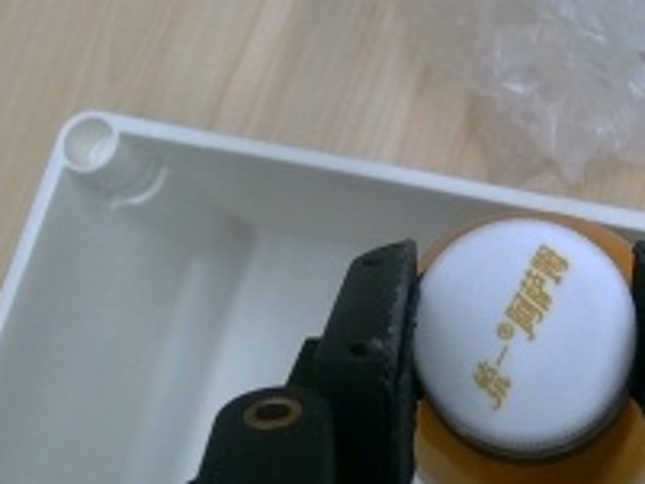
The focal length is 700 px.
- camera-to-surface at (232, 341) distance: 27.8 cm
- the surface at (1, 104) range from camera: 33.9 cm
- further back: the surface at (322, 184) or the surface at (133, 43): the surface at (133, 43)
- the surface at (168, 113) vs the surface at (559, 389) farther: the surface at (168, 113)
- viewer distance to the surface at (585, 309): 8.5 cm
